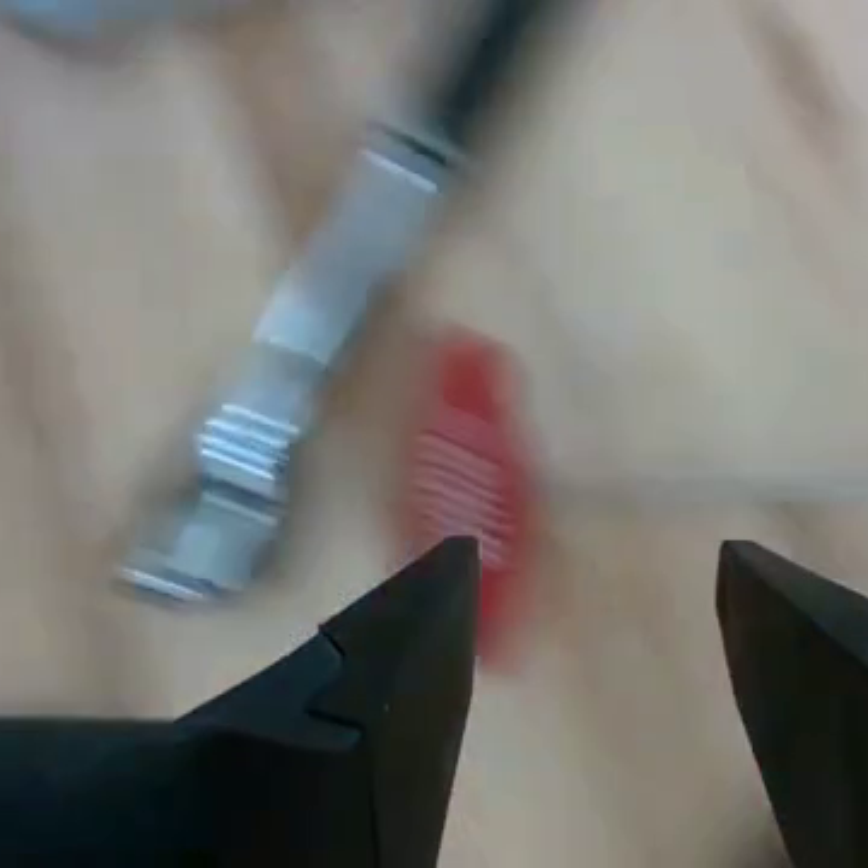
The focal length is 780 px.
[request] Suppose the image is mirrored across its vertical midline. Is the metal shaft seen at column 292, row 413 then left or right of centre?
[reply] Right.
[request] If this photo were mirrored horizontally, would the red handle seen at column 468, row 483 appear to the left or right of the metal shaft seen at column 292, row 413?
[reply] Left.
